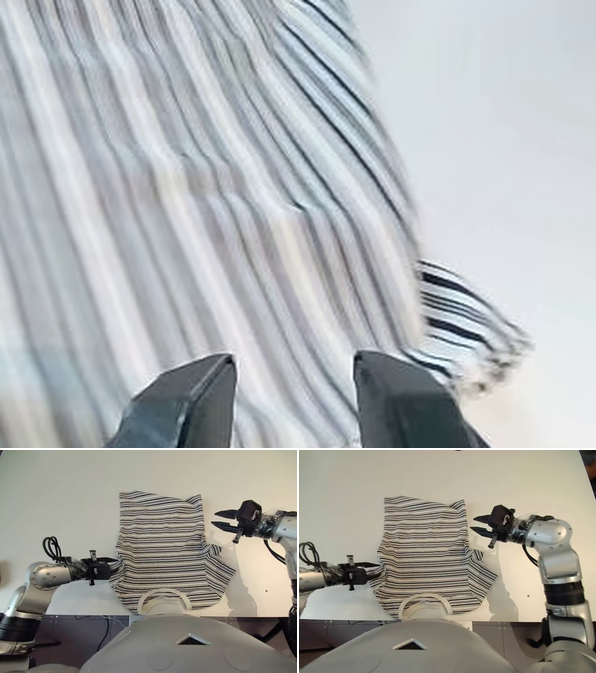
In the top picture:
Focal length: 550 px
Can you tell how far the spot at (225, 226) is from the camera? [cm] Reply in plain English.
In camera coordinates, the spot at (225, 226) has a depth of 23.4 centimetres.

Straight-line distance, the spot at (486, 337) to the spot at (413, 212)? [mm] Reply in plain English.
In the real scene, the spot at (486, 337) and the spot at (413, 212) are separated by 73 millimetres, point to point.

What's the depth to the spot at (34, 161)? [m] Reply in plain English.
The depth of the spot at (34, 161) is 0.225 metres.

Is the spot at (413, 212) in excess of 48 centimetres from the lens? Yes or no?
no

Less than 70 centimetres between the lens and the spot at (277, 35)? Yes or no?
yes

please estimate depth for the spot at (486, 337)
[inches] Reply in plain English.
The spot at (486, 337) lies at roughly 9.6 inches from the camera.

